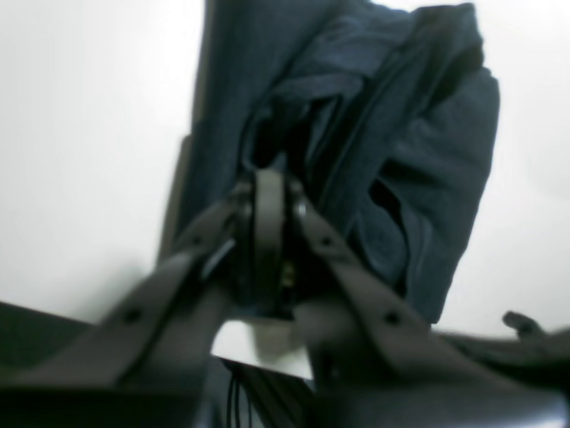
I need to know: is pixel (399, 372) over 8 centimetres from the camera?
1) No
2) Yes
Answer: 1
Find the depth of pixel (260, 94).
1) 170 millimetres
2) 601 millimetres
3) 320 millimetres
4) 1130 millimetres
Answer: 1
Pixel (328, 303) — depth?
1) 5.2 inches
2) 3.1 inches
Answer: 2
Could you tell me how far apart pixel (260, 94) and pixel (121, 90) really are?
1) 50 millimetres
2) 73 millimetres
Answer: 2
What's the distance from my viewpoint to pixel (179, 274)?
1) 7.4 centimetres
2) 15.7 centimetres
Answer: 1
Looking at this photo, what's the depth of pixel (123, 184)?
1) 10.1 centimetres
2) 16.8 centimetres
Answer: 2
